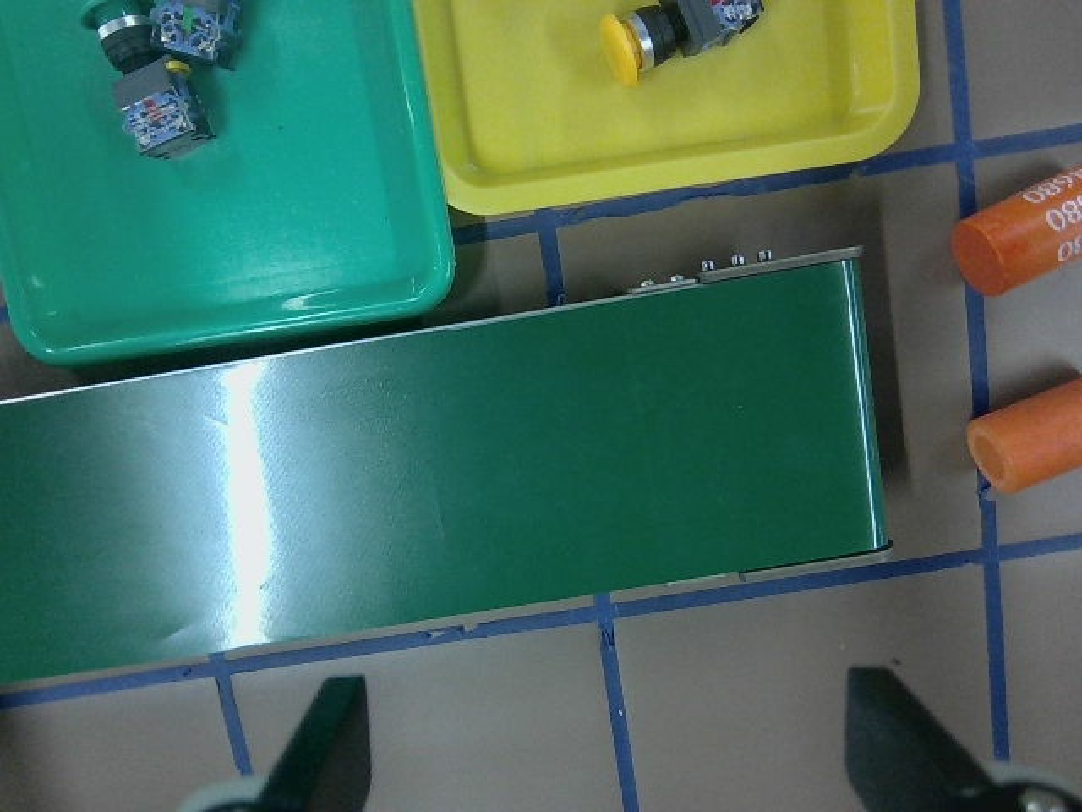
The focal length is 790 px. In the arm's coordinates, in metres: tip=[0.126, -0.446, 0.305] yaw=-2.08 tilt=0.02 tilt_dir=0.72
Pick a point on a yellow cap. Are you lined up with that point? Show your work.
Yellow cap: at (617, 38)
Spot straight below the gripper: (578, 471)
Offset right in the picture: about 0.025 m
Offset up in the picture: about 0.218 m
Picture right, in the arm's axes = (cos(yaw), sin(yaw)) = (cos(-2.08), sin(-2.08)) = (-0.487, -0.873)
Picture up, in the arm's axes = (-sin(yaw), cos(yaw)) = (0.873, -0.487)
Move = offset right * picture right + offset up * picture up = 0.025 * (-0.487, -0.873) + 0.218 * (0.873, -0.487) = (0.178, -0.128) m
Target = tip + move = (0.126, -0.446) + (0.178, -0.128) = (0.304, -0.574) m
Distance to move = sqrt(0.178^2 + (-0.128)^2) = 0.219 m
Lined up (within 0.02 m)? 0.219 >= 0.02, so no
